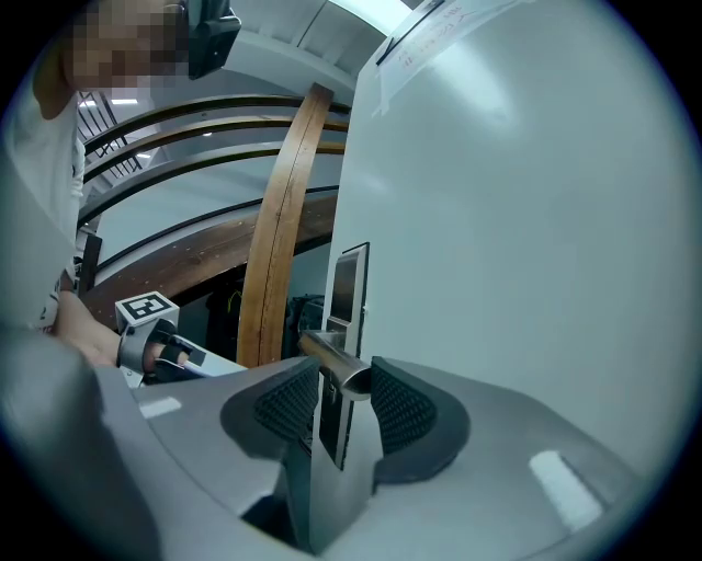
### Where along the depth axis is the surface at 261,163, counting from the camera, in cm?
181.0 cm

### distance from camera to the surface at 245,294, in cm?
49.1 cm

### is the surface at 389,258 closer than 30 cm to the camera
Yes

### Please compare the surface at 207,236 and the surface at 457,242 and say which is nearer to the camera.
The surface at 457,242

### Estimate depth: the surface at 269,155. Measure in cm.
61.4 cm

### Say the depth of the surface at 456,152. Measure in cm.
10.9 cm

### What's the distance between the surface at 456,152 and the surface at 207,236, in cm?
79.2 cm

